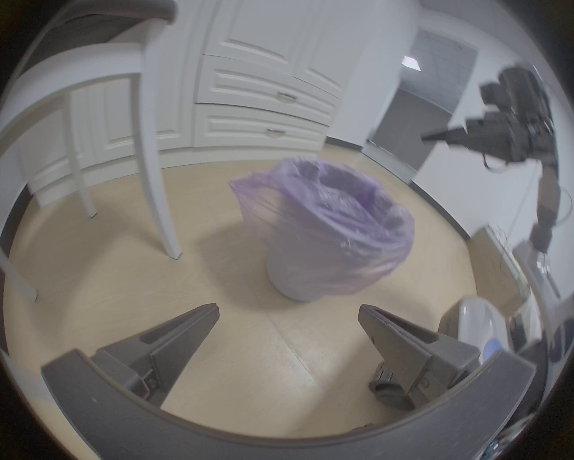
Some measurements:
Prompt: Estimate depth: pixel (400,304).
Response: 15.5 in

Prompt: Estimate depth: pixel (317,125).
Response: 31.8 in

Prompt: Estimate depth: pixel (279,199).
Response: 6.7 in

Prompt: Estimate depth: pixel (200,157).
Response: 23.6 in

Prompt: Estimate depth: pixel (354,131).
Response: 70.0 in

